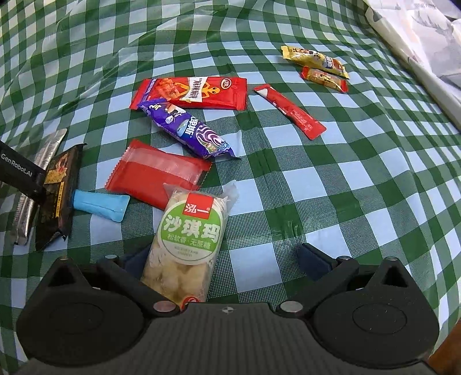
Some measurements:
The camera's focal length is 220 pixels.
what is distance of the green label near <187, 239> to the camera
It's about 12.9 cm away.
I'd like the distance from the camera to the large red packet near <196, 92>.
It's 23.3 cm away.
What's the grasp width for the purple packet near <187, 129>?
Just about 2.7 cm.
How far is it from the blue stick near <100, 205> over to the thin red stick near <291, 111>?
Best guess: 21.0 cm.
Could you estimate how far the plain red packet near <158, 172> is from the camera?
16.9 cm, roughly.
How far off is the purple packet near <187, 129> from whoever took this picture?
Maybe 18.2 cm.
